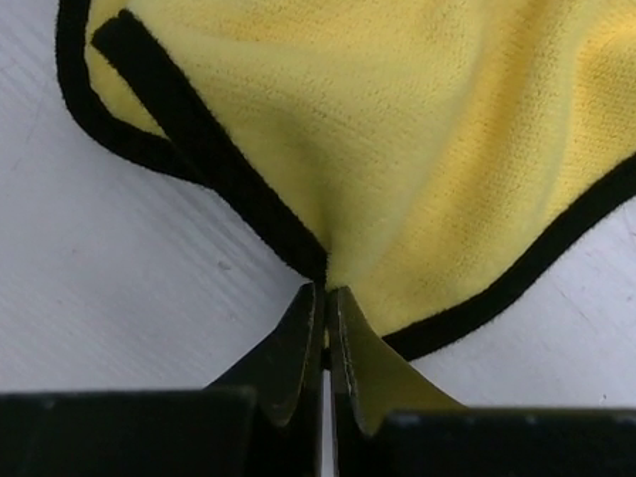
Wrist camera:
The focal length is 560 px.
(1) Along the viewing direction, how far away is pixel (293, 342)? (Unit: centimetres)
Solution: 10.2 cm
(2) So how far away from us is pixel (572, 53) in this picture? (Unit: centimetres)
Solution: 13.5 cm
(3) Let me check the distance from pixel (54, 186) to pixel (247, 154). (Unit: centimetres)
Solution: 6.4 cm
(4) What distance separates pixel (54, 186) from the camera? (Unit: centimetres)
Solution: 16.3 cm
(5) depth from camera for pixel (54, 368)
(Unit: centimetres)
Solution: 17.3 cm
